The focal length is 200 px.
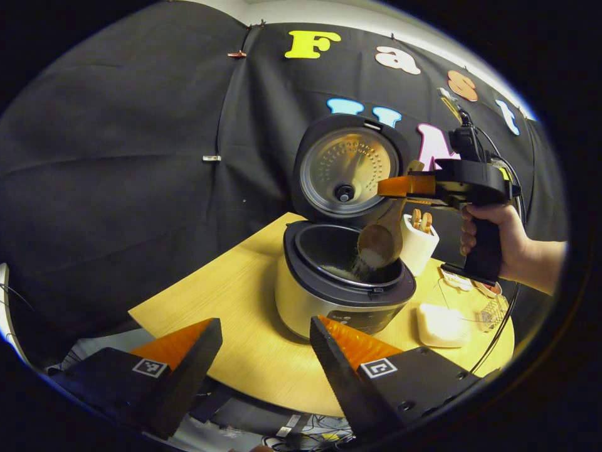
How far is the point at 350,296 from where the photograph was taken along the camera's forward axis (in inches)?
9.26

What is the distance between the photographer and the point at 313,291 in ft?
0.780

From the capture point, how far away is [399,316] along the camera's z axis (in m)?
0.394

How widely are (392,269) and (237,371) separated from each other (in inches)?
12.77

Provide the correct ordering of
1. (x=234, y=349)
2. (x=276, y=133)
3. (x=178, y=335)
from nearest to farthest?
(x=178, y=335) → (x=234, y=349) → (x=276, y=133)

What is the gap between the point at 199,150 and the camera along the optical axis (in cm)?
74.5

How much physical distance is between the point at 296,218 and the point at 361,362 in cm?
80.7

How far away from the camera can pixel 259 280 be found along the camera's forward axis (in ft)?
1.417

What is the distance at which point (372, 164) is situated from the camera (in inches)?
14.45

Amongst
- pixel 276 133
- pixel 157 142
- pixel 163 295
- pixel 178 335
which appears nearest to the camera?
pixel 178 335

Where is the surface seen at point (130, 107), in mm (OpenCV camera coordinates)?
(-516, -451, 346)

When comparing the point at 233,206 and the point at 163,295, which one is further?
the point at 233,206

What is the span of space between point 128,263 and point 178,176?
1.485ft

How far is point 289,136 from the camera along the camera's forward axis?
2.670 ft

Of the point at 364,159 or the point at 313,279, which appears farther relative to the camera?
the point at 364,159

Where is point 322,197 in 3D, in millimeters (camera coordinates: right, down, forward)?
(46, -66, 407)

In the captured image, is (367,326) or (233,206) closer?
(367,326)

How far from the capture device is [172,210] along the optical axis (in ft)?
2.327

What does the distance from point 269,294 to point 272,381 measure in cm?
21.4

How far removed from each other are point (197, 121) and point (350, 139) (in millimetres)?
698

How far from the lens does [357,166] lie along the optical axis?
372 mm

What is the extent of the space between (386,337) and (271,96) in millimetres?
1082

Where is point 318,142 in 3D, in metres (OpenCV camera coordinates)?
(0.036, -0.165, 0.323)
